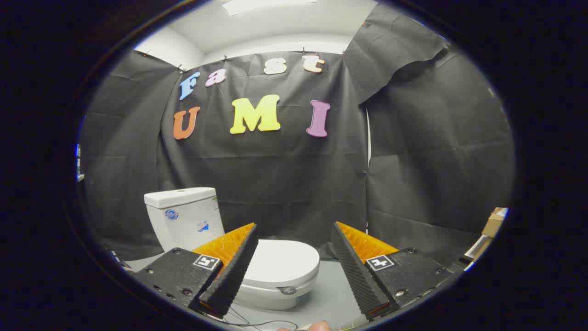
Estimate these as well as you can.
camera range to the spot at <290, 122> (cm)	101.0
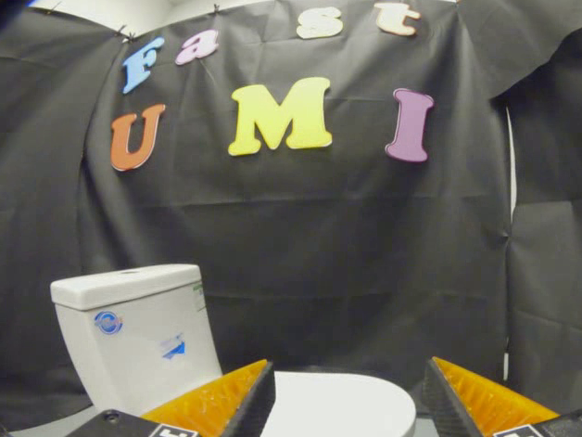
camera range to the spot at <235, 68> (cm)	108.6
